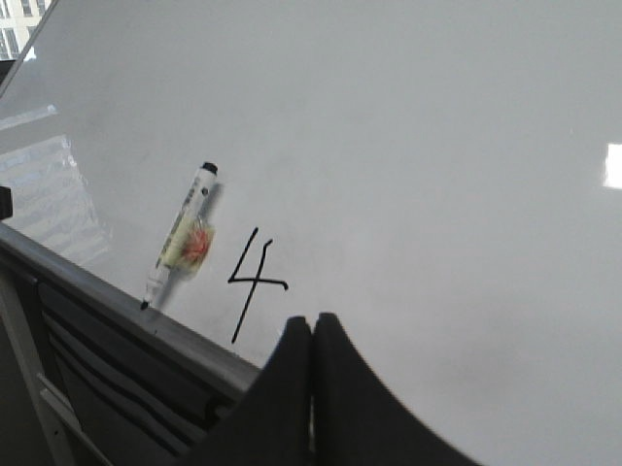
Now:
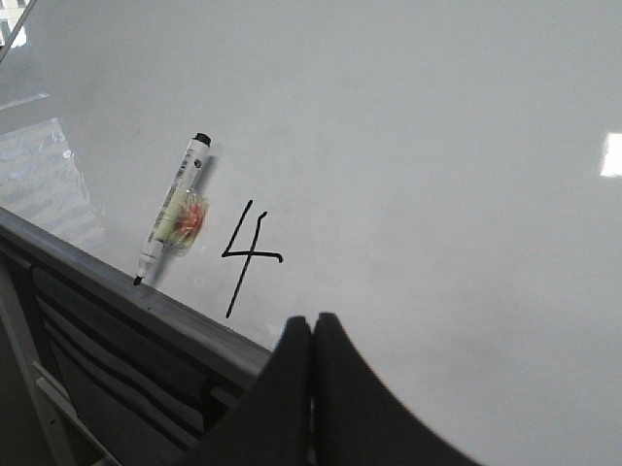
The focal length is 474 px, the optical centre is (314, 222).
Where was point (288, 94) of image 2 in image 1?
[292, 125]
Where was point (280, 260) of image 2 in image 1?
[285, 288]
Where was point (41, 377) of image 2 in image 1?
[45, 388]
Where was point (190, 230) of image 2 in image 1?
[196, 256]
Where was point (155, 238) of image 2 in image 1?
[163, 264]
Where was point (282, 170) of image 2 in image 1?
[286, 199]
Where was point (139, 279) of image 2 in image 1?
[146, 303]
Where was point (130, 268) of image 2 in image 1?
[138, 292]
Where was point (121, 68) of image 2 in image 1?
[129, 92]
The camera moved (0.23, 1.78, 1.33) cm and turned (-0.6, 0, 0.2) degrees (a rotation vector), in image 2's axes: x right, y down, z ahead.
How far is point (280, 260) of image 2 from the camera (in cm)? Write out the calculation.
Match in image 1: (285, 288)
Lens distortion: small
With the camera's turn undone = (285, 288) rotated by (0.6, 0, -0.2) degrees = (285, 283)
Disparity in y = 283 - 260 = 23 px
Pixels from centre = 283 - 222 = 61 px
Depth = (focal length * move down - pixels from centre * move ahead) / disparity = (474 * 1.78 - 61 * 1.33) / 23 = (843.72 - 81.13) / 23 = 762.59 / 23 = 33.2 cm
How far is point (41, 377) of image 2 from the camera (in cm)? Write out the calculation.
Match in image 1: (45, 388)
Lens distortion: small
With the camera's turn undone = (45, 388) rotated by (0.6, 0, -0.2) degrees = (47, 383)
Disparity in x = 47 - 41 = 6 px, too small to triangulate
Estimated depth ~ 87.9 cm
